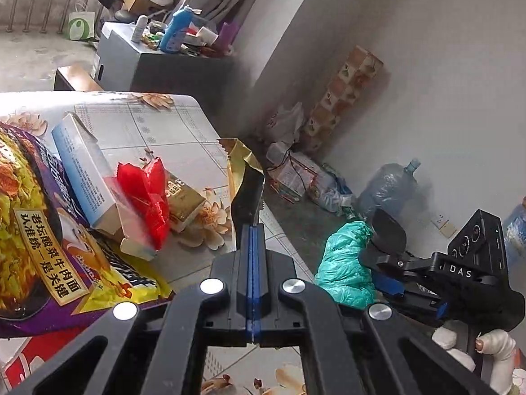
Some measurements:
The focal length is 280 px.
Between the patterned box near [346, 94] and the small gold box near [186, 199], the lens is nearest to the small gold box.
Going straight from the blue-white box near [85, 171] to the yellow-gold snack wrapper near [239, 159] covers 6.1 inches.
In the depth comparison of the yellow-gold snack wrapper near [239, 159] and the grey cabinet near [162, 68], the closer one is the yellow-gold snack wrapper.
